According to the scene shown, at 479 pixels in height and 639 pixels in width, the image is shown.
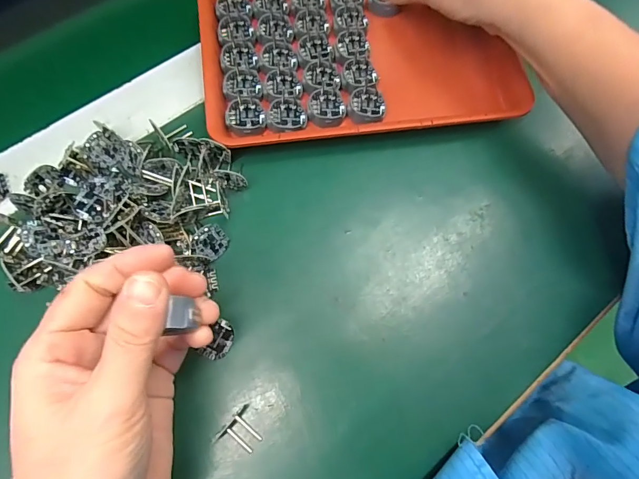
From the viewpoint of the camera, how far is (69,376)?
6.06 inches

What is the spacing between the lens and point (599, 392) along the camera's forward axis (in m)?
0.208

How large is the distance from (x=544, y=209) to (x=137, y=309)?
0.279 m

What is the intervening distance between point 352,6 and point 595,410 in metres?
0.322

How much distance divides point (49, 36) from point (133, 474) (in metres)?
0.740

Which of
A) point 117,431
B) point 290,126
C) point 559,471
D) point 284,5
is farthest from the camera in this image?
point 284,5

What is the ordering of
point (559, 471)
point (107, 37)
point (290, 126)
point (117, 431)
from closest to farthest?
point (117, 431), point (559, 471), point (290, 126), point (107, 37)

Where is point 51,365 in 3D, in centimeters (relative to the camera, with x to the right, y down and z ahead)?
(-10.5, 5.0, 15.4)

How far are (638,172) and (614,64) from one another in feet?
0.205

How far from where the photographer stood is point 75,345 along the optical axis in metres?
0.162

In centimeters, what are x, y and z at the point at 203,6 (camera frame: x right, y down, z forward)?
(-9.0, -18.2, 30.6)

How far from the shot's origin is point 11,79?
2.013 feet

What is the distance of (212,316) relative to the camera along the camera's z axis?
0.599 ft

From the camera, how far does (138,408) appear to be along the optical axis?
14.9 centimetres

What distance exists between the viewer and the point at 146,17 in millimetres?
708

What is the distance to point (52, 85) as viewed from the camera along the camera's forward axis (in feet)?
2.184

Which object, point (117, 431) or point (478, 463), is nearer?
point (117, 431)

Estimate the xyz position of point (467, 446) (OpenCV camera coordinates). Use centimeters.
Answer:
(8.1, 11.3, 21.5)

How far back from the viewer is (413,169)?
0.298 metres

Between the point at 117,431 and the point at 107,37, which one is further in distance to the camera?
the point at 107,37

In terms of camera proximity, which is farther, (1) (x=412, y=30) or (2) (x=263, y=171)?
(1) (x=412, y=30)

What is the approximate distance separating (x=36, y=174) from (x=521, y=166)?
339 millimetres

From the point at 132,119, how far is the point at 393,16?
228 millimetres
